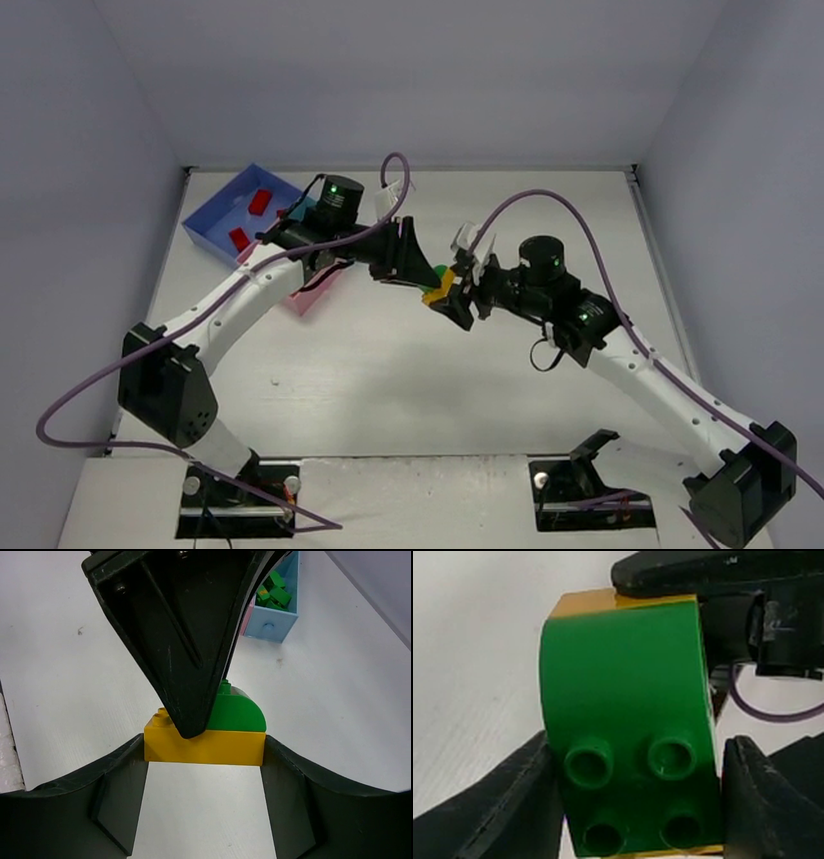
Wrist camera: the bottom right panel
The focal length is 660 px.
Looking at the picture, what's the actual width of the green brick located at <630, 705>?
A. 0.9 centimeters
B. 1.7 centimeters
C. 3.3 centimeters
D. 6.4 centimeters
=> C. 3.3 centimeters
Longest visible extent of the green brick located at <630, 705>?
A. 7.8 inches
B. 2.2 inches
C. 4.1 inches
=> B. 2.2 inches
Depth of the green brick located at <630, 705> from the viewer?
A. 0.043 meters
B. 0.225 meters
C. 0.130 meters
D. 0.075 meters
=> C. 0.130 meters
